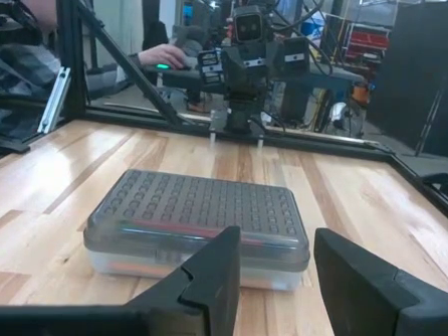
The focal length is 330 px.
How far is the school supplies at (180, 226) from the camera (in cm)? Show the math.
Real span: about 20.0 cm
Endpoints: (88, 217), (307, 239)
Apparent span = sqrt((307 - 88)^2 + (239 - 217)^2) = 220 px
Distance = focal length * real span / apparent span = 330 * 20.0 / 220 = 30.0 cm
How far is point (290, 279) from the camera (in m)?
0.313
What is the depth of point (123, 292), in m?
0.296
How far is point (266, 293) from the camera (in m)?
0.325
